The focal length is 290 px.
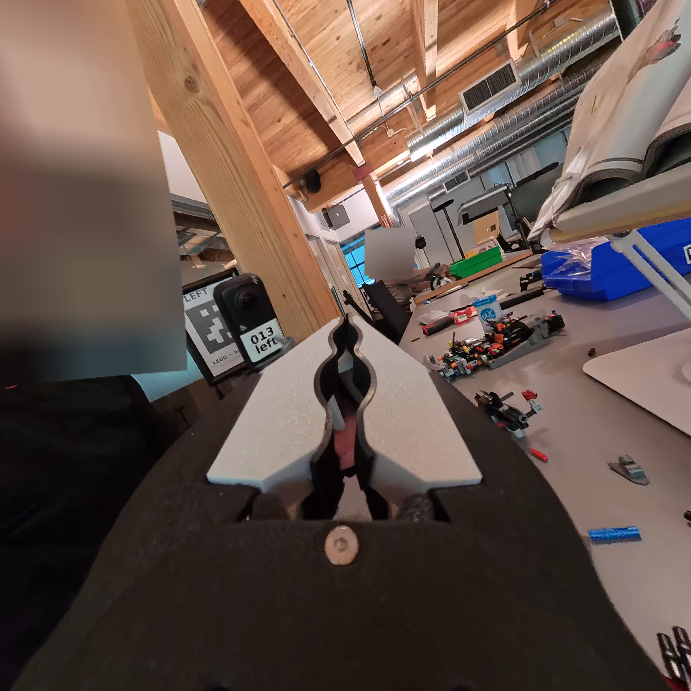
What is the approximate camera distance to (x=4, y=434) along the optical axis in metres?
0.223

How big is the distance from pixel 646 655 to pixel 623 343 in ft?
1.467

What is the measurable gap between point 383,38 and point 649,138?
442.9 centimetres

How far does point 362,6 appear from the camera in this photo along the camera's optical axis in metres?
2.750

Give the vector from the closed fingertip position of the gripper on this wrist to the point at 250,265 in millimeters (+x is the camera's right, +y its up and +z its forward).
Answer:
(-279, 218, 694)

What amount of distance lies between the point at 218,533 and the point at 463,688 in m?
0.041

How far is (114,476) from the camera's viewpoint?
10.91 inches

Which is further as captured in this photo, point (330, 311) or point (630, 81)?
point (330, 311)

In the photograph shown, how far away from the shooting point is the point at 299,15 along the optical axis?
2.557 m

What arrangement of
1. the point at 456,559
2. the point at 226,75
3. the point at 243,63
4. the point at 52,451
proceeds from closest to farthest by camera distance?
the point at 456,559, the point at 52,451, the point at 226,75, the point at 243,63

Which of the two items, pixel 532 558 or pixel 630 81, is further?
pixel 630 81

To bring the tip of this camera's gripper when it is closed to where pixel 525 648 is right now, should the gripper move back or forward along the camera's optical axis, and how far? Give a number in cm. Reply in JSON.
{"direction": "back", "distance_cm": 11.3}

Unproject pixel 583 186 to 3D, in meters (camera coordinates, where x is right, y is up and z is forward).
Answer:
(0.204, 0.136, 0.248)

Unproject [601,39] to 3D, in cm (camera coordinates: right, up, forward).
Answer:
(316.9, 379.4, 359.3)

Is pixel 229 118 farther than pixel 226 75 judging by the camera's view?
No

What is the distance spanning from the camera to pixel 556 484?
22.1 cm

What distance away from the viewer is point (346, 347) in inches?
5.18

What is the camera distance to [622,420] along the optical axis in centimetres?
25.1

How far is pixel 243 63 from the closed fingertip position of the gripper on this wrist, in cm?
381.8

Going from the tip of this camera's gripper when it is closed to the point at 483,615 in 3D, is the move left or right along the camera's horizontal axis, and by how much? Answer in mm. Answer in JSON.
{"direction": "right", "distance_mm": 20}

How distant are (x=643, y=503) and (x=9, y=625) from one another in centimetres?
40.2

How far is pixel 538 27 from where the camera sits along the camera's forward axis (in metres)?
3.977

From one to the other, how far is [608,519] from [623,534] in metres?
0.017

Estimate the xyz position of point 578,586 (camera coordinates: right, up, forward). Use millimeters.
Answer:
(39, -40, 48)

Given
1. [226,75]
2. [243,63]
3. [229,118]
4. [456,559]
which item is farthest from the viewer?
[243,63]

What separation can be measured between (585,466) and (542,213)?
1.110 feet

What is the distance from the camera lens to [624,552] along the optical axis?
16.3cm
